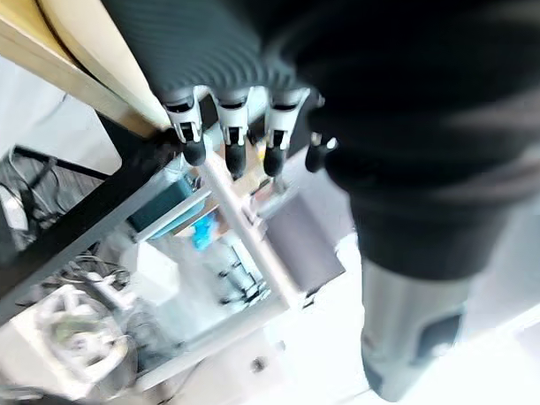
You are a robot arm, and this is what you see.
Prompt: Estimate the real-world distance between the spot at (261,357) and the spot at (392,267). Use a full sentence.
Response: Going straight from the spot at (261,357) to the spot at (392,267) covers 0.985 m.

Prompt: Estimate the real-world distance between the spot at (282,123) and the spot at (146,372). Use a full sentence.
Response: Going straight from the spot at (282,123) to the spot at (146,372) covers 0.965 m.

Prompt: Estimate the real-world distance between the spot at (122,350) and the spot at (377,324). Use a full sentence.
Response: Going straight from the spot at (122,350) to the spot at (377,324) covers 0.751 m.

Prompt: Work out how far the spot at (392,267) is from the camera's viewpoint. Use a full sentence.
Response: From the lens, the spot at (392,267) is about 0.055 m away.

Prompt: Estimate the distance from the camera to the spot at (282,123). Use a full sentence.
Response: The image puts the spot at (282,123) at a depth of 0.181 m.

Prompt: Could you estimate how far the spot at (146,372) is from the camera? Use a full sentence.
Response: The spot at (146,372) lies at roughly 0.844 m from the camera.

